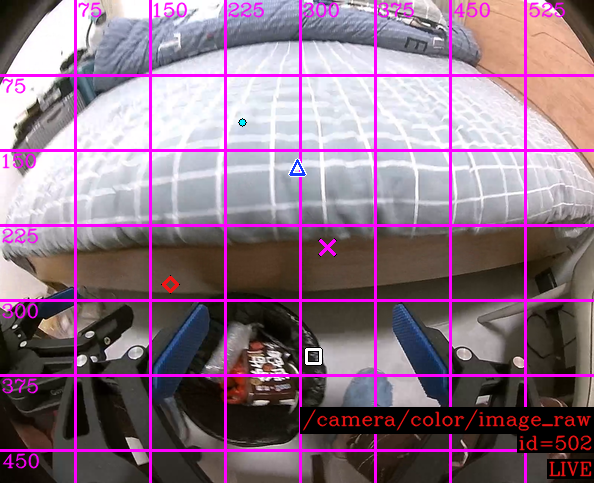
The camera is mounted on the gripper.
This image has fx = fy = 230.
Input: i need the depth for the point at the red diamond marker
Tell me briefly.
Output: Somewhere near 367 mm.
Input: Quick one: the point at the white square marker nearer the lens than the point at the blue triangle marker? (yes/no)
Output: no
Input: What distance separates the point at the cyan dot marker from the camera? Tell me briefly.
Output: 221 mm, roughly.
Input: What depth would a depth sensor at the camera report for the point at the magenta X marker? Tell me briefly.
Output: I'd say 277 mm.
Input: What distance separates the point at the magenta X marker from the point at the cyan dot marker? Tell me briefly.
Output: About 178 mm.
